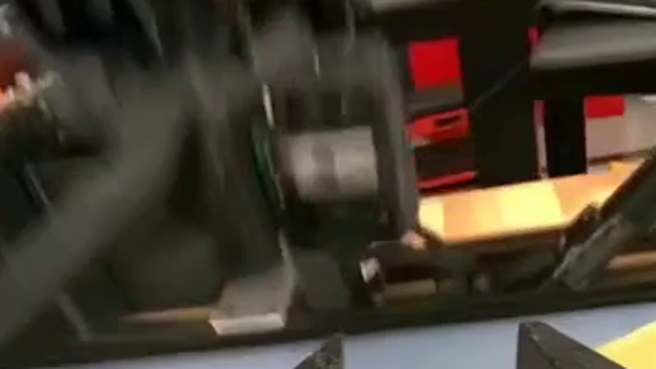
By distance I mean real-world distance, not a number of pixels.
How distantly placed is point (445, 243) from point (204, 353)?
0.175 metres

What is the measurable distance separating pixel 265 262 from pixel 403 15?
540mm

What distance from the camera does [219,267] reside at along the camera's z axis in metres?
0.162

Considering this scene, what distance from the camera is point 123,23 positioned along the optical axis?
18.2 cm

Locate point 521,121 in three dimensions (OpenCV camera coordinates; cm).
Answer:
(21.7, -7.0, 67.1)

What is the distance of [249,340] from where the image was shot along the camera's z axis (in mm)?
381

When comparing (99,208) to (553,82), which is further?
(553,82)

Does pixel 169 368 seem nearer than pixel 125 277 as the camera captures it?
No

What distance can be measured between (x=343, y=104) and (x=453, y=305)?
0.726 ft

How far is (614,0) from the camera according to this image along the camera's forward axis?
630 millimetres

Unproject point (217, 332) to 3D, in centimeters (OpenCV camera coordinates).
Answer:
(-7.1, 9.6, 38.5)

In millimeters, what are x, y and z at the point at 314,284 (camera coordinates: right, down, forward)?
(-8, 62, 367)

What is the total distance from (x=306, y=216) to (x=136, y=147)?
0.158 ft

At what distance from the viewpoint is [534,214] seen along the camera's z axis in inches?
17.62

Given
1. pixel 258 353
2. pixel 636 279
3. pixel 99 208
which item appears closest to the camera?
pixel 99 208

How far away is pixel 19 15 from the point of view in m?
0.183

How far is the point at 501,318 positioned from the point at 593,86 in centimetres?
36.8

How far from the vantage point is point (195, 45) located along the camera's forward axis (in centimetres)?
18.3

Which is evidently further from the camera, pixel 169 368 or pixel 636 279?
pixel 169 368

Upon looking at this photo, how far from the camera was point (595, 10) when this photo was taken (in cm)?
64.3

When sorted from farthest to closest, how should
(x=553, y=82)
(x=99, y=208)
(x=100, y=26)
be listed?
(x=553, y=82)
(x=100, y=26)
(x=99, y=208)

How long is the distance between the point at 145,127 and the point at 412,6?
0.545m

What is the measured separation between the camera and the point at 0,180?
0.589 ft
